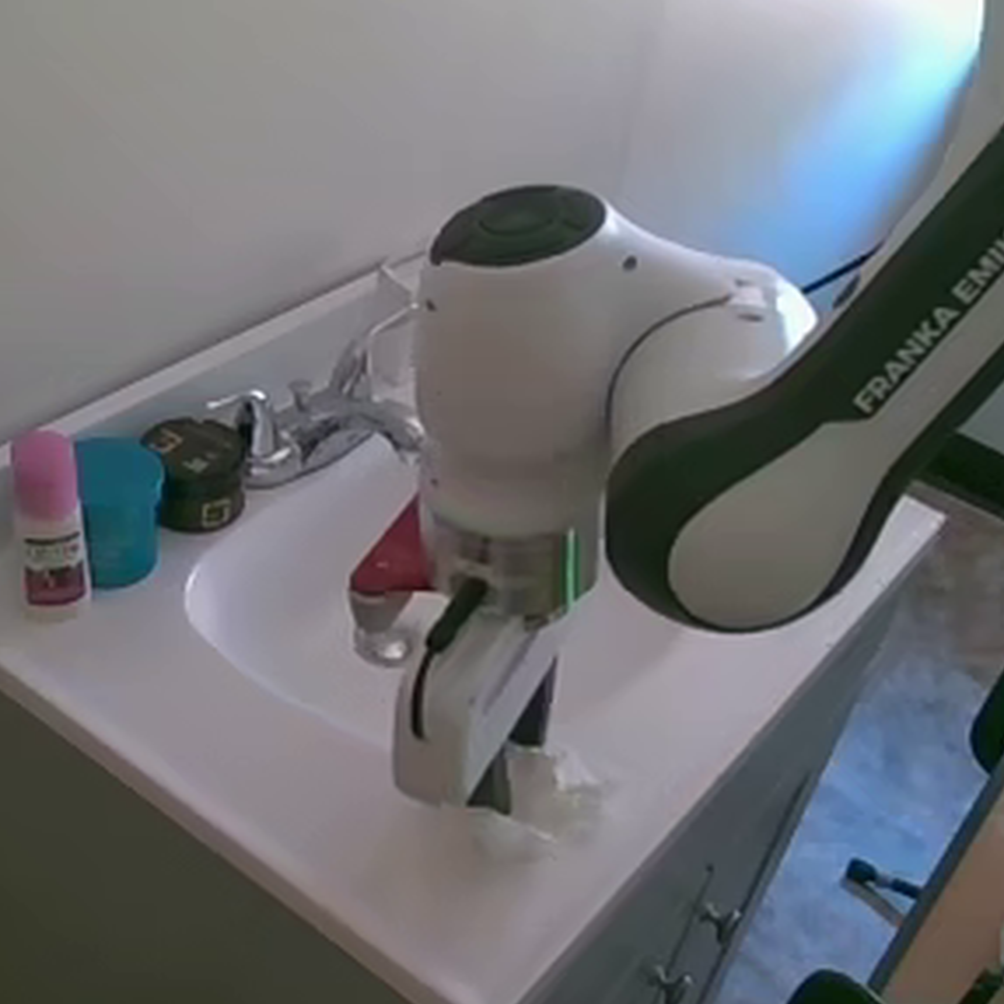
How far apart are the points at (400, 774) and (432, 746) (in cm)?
2.9
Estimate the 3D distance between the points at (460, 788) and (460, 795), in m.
0.005
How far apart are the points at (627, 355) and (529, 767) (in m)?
0.291
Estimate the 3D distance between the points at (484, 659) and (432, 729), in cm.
3.9
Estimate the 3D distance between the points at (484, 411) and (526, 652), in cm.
15.1
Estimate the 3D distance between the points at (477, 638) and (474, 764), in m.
0.061
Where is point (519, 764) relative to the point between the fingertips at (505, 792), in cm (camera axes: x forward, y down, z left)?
1.0, -1.5, -0.9
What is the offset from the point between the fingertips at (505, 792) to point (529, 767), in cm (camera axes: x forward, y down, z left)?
0.8, -1.3, -1.4
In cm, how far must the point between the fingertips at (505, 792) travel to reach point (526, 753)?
2.5
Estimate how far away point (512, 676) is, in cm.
66.0
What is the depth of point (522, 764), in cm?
78.8
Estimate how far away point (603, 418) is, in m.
0.579
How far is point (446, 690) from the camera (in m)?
0.607
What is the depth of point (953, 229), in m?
0.441
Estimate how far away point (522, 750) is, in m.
0.780
